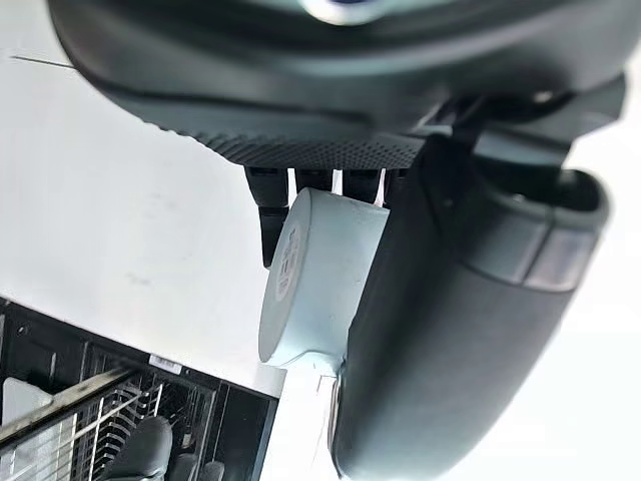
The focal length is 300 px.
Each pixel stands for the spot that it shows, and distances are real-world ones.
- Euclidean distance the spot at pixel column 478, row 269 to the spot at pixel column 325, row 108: 3.3 centimeters
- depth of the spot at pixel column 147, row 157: 47.4 centimeters
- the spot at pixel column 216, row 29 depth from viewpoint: 3.7 centimeters
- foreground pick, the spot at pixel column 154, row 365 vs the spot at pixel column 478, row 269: the spot at pixel column 478, row 269
